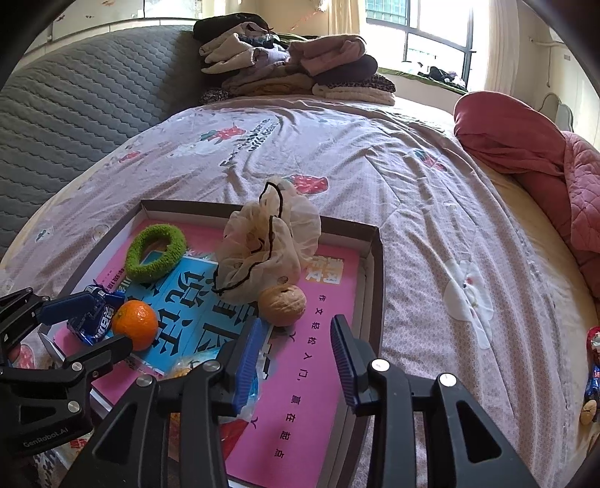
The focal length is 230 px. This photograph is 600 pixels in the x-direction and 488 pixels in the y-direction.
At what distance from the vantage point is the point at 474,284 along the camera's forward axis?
187mm

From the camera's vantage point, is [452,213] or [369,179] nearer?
[452,213]

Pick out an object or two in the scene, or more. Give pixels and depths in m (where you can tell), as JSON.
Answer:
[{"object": "walnut", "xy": [282, 305], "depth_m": 0.154}, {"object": "beige mesh scrunchie", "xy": [266, 248]}, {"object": "green fuzzy ring", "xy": [156, 252]}, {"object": "shallow brown-rimmed box tray", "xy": [375, 270], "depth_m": 0.183}, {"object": "blue snack packet", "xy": [94, 330]}]

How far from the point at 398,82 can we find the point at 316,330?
2.748 meters

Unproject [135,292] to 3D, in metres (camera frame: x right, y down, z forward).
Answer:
(-0.163, 0.030, 0.189)

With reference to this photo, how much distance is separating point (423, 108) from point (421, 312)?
4.251 feet

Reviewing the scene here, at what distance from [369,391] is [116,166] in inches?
25.84

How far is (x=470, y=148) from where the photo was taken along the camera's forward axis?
454 millimetres

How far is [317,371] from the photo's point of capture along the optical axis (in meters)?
0.143

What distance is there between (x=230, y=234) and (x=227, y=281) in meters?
0.045

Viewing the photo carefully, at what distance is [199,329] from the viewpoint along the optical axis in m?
0.165

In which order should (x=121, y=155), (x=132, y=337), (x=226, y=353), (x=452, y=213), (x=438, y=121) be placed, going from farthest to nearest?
(x=438, y=121)
(x=121, y=155)
(x=452, y=213)
(x=132, y=337)
(x=226, y=353)

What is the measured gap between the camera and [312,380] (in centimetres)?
13.9

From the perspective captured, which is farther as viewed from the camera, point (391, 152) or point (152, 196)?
point (391, 152)

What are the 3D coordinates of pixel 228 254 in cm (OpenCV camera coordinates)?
(-5.7, -0.7, 18.7)

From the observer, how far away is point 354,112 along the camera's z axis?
0.560 meters

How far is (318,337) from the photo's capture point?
16.1 centimetres

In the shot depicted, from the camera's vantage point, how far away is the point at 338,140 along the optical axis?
0.409m
